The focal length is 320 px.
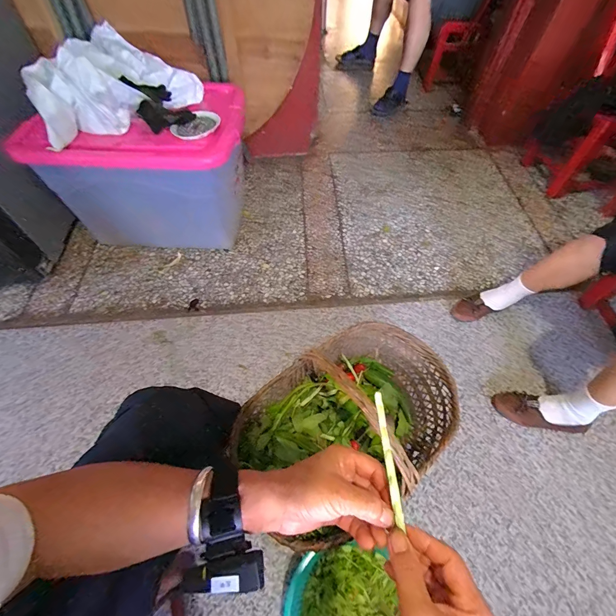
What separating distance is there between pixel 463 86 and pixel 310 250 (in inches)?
54.82

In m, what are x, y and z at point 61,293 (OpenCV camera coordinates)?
(-0.828, -0.049, 1.074)

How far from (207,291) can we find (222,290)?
4.9 centimetres

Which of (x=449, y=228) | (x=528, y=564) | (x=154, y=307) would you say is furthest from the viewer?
(x=449, y=228)

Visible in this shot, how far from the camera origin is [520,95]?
1441 millimetres

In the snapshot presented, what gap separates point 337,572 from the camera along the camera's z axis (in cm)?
67.6

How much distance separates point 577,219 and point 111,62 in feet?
5.866

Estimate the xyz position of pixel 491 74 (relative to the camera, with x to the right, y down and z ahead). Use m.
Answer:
(0.850, -1.080, 1.477)

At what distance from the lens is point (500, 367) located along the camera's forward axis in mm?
969

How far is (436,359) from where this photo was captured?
756 millimetres

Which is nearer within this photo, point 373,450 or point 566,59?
point 373,450

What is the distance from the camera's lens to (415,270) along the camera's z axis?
46.03 inches

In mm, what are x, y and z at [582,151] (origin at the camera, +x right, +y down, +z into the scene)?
(1156, -660, 1347)

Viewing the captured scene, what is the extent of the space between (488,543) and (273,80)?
1.600 meters

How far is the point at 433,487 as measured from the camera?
2.600 feet

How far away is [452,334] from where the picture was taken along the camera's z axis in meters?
1.026

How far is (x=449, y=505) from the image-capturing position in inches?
30.47

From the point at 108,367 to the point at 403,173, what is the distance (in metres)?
1.409

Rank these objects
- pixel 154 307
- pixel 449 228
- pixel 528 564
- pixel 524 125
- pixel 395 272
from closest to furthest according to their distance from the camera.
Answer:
pixel 528 564 < pixel 154 307 < pixel 395 272 < pixel 449 228 < pixel 524 125

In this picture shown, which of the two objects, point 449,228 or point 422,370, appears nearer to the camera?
point 422,370

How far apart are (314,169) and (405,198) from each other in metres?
0.432

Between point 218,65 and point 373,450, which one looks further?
point 218,65

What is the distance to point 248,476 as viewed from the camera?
0.310 meters
